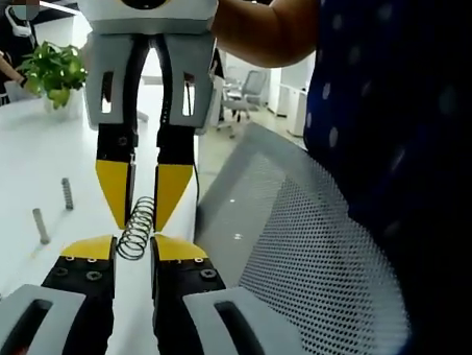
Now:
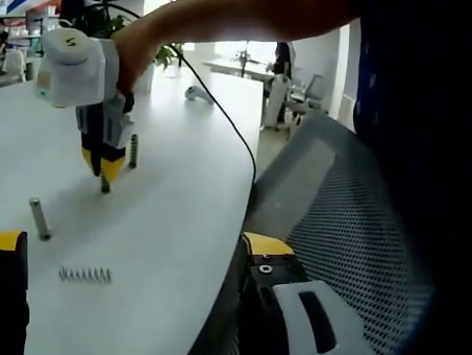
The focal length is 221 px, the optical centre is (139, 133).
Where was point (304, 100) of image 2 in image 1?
[242, 97]
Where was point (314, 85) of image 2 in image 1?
[250, 80]
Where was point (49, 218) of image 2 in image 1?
out of view
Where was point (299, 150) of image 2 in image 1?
[242, 166]
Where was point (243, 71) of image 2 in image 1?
hidden
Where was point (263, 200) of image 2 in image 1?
[212, 223]
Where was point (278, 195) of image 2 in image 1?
[227, 216]
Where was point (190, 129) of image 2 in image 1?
hidden
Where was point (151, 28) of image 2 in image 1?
moved
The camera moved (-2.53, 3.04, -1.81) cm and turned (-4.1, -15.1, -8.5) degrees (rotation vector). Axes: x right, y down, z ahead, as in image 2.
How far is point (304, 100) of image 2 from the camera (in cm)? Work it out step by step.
Same point in image 1: (242, 97)
Lens distortion: too large to triangulate
Estimated depth ≈ 301.1 cm
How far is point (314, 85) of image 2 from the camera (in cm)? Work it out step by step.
Same point in image 1: (250, 80)
Lens distortion: too large to triangulate
Estimated depth ≈ 283.0 cm
